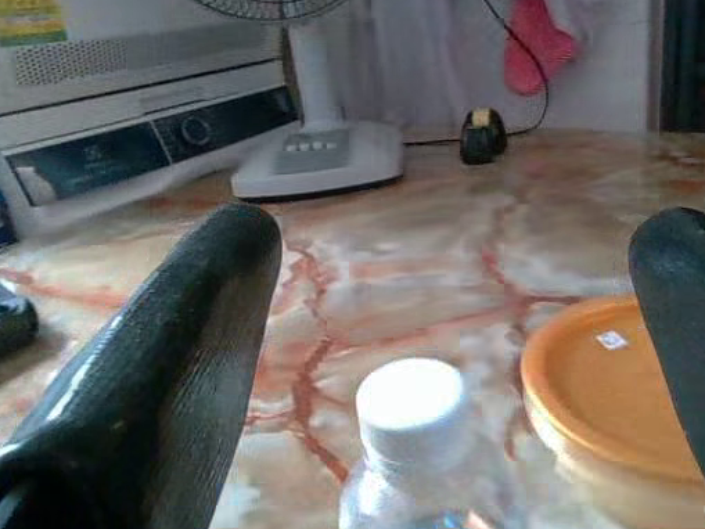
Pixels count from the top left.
Q: How wide does the hand have to open to take the white cap at (413, 411) (centimetres)?
A: About 2.8cm.
Q: Between the white cap at (413, 411) and the white appliance at (118, 92), which is further from where the shot was taken?
A: The white appliance.
